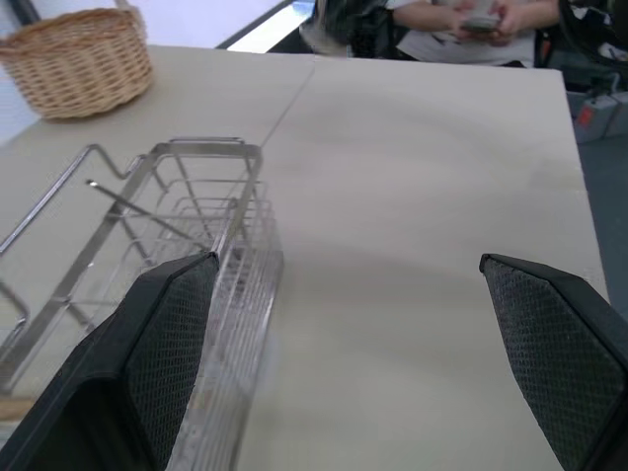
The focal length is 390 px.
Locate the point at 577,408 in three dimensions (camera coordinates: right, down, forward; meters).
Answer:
(0.045, 0.029, 0.065)

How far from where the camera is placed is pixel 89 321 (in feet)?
0.756

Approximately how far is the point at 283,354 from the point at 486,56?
932 millimetres

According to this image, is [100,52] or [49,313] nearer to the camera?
[49,313]

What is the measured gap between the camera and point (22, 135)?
566 millimetres

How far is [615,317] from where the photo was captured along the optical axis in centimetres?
6.6

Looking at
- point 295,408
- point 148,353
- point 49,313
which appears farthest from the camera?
point 295,408

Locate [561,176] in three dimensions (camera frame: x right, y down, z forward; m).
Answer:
(0.275, -0.066, 0.430)

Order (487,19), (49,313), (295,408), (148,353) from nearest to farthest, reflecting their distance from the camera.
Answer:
(148,353)
(49,313)
(295,408)
(487,19)

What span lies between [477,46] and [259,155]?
35.02 inches

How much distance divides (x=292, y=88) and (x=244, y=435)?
0.496 metres

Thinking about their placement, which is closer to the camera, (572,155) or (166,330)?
(166,330)

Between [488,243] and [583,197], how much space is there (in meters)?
0.132

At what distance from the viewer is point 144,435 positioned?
0.202ft

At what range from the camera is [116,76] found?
0.563 m

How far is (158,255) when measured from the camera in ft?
1.023

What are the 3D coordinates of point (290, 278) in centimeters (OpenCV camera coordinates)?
(-2.1, 3.9, 35.2)

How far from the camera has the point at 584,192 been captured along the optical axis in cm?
41.0

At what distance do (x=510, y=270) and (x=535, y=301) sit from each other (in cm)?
1.2

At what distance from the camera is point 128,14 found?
1.973ft

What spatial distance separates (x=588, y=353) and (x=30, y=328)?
22.7cm

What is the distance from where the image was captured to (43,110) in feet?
1.844

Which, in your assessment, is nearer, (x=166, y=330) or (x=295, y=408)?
(x=166, y=330)
